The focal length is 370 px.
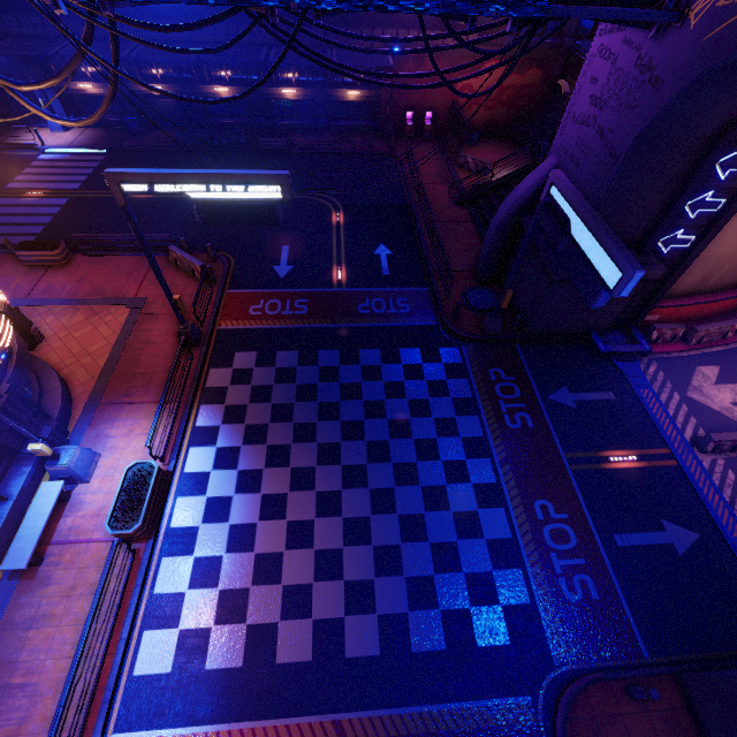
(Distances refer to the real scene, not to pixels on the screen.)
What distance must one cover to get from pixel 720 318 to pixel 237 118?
35859mm

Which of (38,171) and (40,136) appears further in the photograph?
(40,136)

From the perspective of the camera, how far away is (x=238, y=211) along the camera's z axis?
11750 mm

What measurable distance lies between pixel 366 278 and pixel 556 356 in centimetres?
1016

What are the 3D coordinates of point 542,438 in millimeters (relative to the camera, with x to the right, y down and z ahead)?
(6754, 2697, 14266)

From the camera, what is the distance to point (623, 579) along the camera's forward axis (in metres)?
11.3

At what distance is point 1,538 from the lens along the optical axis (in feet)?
35.5

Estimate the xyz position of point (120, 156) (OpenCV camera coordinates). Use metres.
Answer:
(-18.50, -15.84, 27.47)

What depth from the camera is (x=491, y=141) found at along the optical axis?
31422mm

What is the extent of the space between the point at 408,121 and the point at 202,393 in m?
28.3

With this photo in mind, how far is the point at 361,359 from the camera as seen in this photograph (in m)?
16.3

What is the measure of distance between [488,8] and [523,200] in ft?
26.7

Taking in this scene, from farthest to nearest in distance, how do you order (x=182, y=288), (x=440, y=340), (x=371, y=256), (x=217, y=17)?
(x=371, y=256), (x=182, y=288), (x=440, y=340), (x=217, y=17)

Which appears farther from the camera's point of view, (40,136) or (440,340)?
(40,136)

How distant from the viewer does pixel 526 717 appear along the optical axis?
9.32 metres

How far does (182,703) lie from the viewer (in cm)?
924

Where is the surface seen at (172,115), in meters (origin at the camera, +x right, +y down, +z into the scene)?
(-16.03, -20.64, 30.09)

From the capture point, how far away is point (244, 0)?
8.73 m

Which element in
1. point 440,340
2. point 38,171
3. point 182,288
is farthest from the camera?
point 38,171

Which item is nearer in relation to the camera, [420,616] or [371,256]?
[420,616]

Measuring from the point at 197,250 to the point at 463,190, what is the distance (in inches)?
706

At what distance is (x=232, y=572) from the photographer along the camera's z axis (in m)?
11.0

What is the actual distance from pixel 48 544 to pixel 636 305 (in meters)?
24.0
